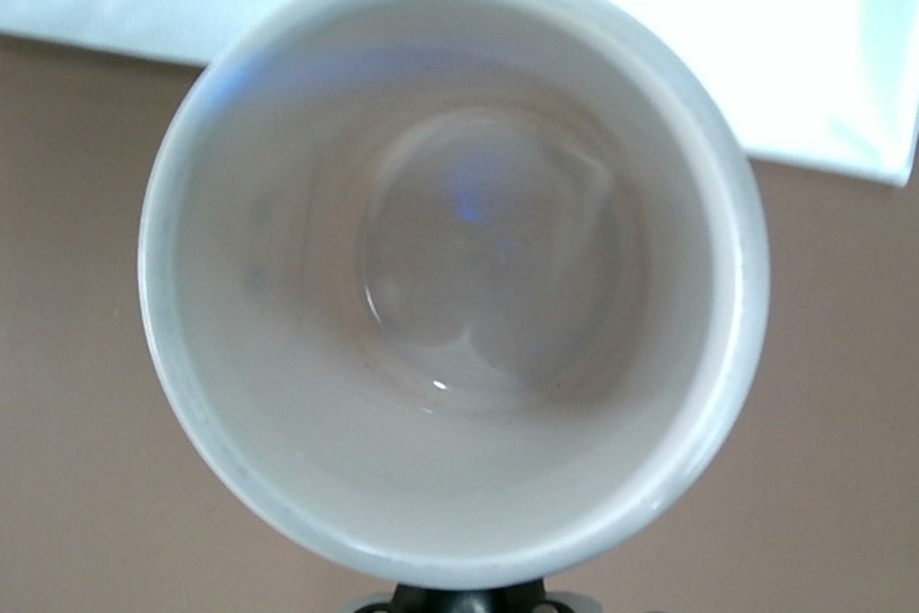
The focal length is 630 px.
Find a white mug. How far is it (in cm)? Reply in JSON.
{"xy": [457, 273], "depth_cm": 18.1}
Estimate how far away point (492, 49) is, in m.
0.115
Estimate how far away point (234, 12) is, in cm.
27.6
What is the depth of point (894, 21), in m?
0.287
